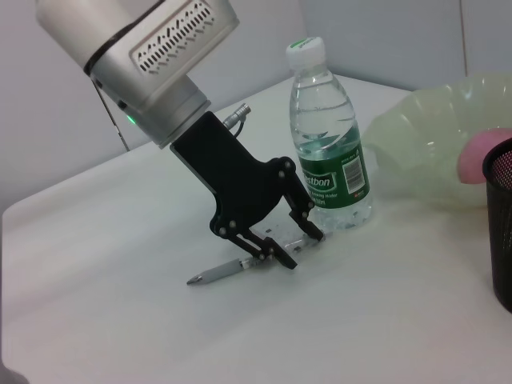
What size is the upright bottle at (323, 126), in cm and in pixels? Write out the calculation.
Actual size ≈ 17.9 cm
Endpoints: (302, 40), (349, 227)
Size in the image = sqrt((349 - 302)^2 + (227 - 40)^2) = 193 px
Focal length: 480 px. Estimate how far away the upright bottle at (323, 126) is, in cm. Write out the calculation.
Depth = focal length * actual size / size in the image = 480 * 17.9 / 193 = 44.5 cm
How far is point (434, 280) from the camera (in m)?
0.382
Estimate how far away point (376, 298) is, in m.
0.383
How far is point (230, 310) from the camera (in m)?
0.419
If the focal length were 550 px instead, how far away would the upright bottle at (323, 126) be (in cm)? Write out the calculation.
Depth = focal length * actual size / size in the image = 550 * 17.9 / 193 = 51.0 cm
